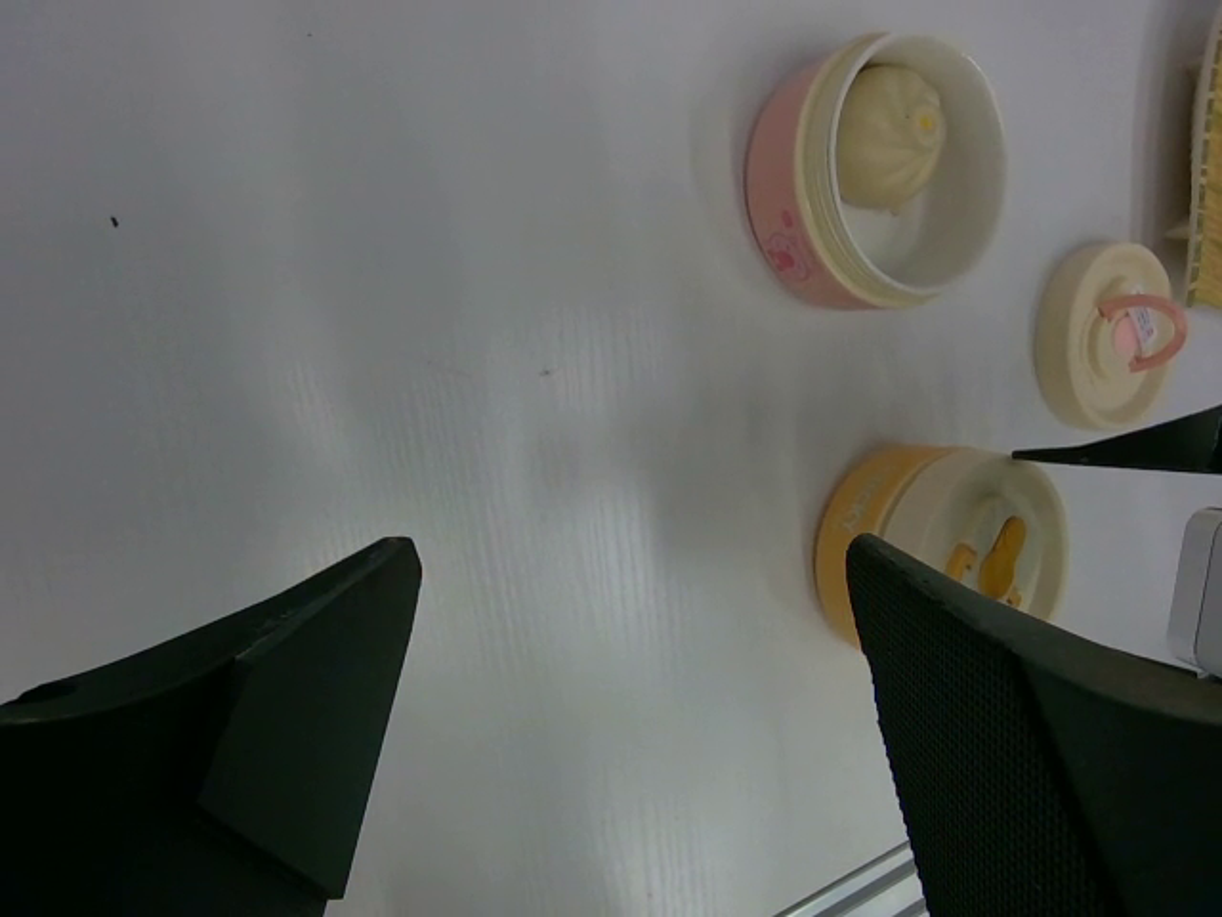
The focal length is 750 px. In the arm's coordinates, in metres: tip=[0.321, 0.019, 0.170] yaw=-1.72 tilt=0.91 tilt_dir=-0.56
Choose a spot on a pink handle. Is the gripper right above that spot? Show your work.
Pink handle: at (1121, 304)
Spot straight below the gripper: (448, 489)
Offset right in the picture: about 0.401 m
Offset up in the picture: about 0.094 m
Picture right, in the arm's axes = (cos(yaw), sin(yaw)) = (cos(-1.72), sin(-1.72)) = (-0.149, -0.989)
Picture up, in the arm's axes = (-sin(yaw), cos(yaw)) = (0.989, -0.149)
Move = offset right * picture right + offset up * picture up = 0.401 * (-0.149, -0.989) + 0.094 * (0.989, -0.149) = (0.033, -0.411) m
New position = tip + move = (0.321, 0.019) + (0.033, -0.411) = (0.354, -0.392) m
Length of the move = sqrt(0.033^2 + (-0.411)^2) = 0.412 m
Lined up (within 0.02 m)? 0.412 >= 0.02, so no
